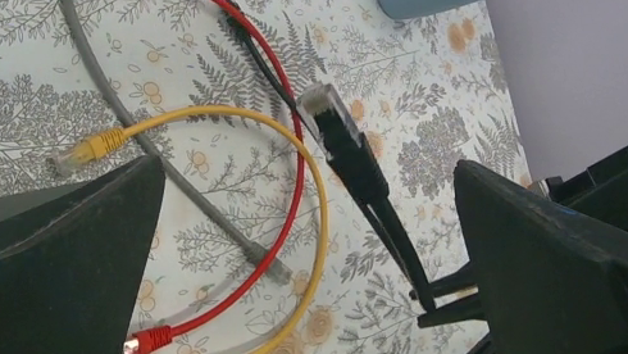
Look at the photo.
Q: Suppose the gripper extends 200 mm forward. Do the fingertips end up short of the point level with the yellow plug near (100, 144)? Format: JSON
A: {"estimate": false}
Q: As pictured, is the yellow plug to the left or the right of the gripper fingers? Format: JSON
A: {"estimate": "left"}
